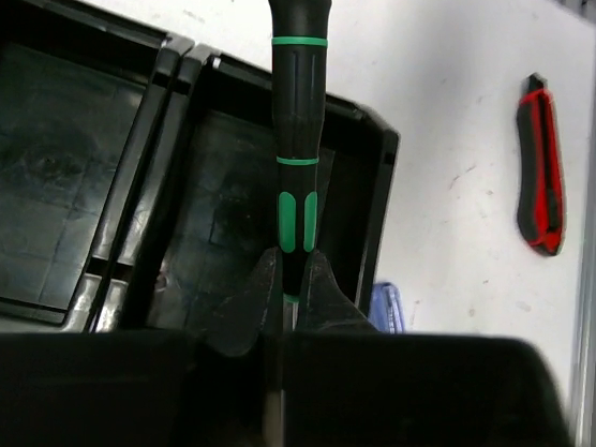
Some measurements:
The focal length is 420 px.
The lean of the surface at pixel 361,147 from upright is 0 degrees.
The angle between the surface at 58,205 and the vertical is 90 degrees.
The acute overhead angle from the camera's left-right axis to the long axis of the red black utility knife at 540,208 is 87 degrees.
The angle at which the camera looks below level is 70 degrees.
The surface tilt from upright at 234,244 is 89 degrees.
